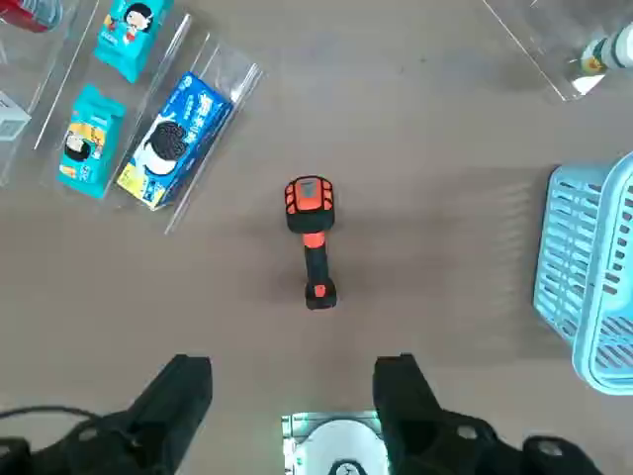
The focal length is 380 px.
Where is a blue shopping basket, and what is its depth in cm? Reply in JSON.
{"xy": [588, 277], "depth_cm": 47.3}
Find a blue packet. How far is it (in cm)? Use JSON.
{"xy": [174, 139], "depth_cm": 49.6}
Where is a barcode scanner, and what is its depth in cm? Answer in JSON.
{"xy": [312, 237], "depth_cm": 54.5}
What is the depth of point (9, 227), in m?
0.611
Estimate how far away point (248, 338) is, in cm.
67.2
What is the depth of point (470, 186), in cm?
60.6
